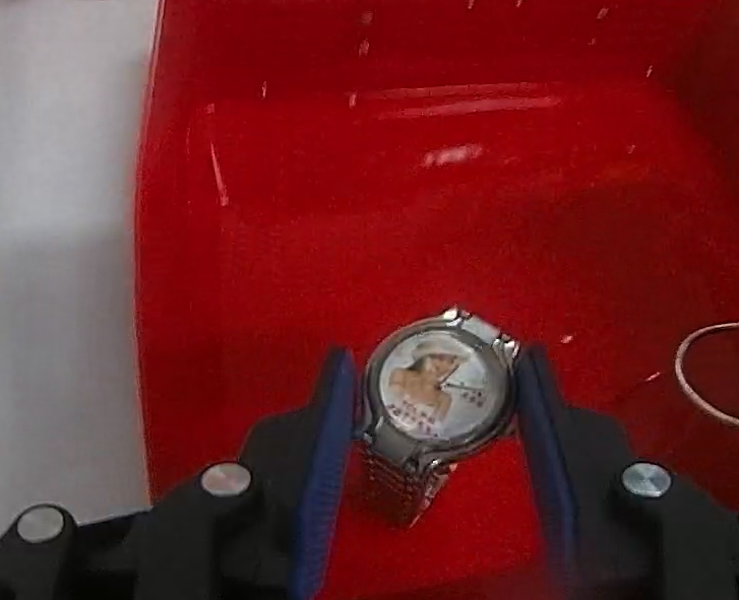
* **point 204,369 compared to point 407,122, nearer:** point 204,369
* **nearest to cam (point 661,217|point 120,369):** point 120,369
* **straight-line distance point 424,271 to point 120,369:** 10.9 cm
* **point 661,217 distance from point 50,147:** 25.4 cm
